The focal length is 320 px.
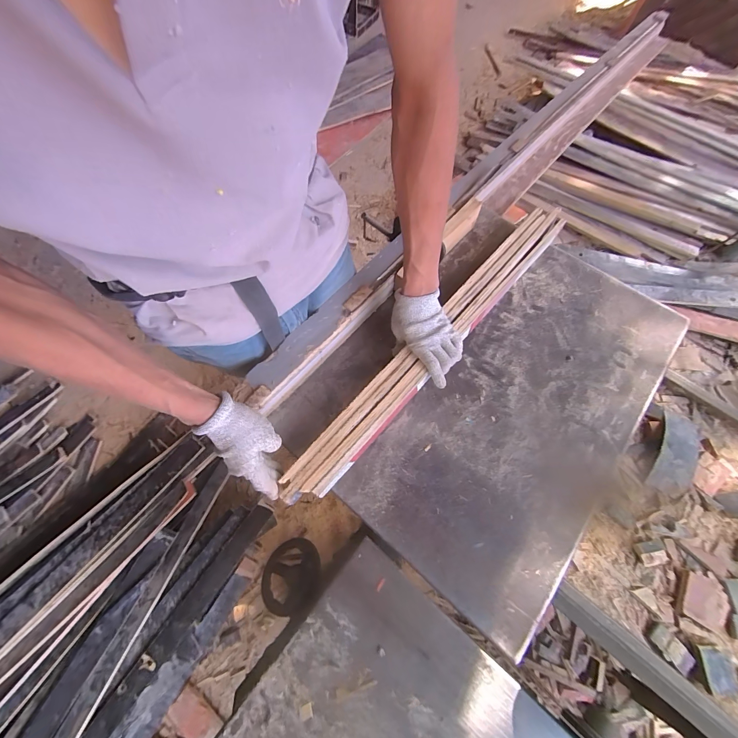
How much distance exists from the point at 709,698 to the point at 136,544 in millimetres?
1315

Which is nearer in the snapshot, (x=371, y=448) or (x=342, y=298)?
(x=371, y=448)

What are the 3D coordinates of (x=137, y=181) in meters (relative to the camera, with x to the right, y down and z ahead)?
(-0.152, -0.123, 0.207)

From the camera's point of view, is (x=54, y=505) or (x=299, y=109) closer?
(x=299, y=109)

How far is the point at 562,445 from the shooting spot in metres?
0.55

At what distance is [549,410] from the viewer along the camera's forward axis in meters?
0.58

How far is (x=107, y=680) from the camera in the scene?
0.87 meters

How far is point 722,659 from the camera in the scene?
471 mm

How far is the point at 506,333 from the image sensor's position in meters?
0.66

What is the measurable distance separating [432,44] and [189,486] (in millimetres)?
1183

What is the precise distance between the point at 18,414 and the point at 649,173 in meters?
3.30

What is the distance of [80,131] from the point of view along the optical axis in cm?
16.8

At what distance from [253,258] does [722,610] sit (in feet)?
2.84

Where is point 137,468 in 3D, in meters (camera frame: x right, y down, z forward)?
(-0.821, 0.353, 1.121)

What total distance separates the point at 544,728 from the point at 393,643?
0.20 m

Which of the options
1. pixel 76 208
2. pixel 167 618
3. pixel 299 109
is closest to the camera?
pixel 76 208

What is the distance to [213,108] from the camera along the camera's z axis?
7.51 inches

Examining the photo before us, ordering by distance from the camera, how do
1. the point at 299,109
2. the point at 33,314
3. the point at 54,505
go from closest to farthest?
the point at 299,109
the point at 33,314
the point at 54,505

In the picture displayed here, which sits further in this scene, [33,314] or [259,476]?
[259,476]

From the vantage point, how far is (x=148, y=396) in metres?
0.34

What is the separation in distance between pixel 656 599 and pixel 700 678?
96 millimetres

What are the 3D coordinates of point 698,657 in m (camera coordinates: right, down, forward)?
(0.484, 0.425, 0.465)

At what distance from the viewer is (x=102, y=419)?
1.30 meters
